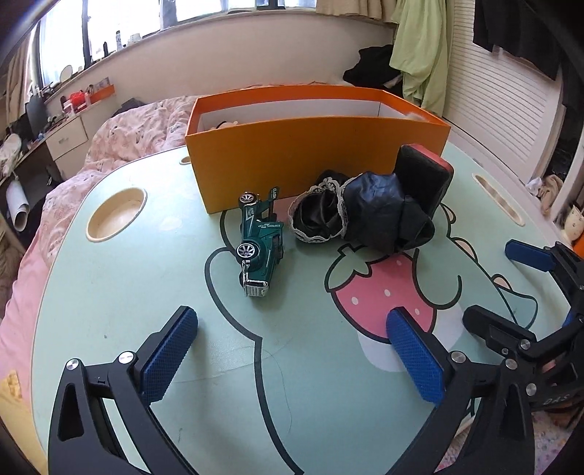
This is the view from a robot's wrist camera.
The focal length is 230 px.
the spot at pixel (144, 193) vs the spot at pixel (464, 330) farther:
the spot at pixel (144, 193)
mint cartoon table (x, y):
(120, 292)
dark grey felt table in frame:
N
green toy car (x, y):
(260, 244)
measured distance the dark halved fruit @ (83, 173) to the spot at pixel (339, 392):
not in view
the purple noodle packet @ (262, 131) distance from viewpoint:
not in this picture
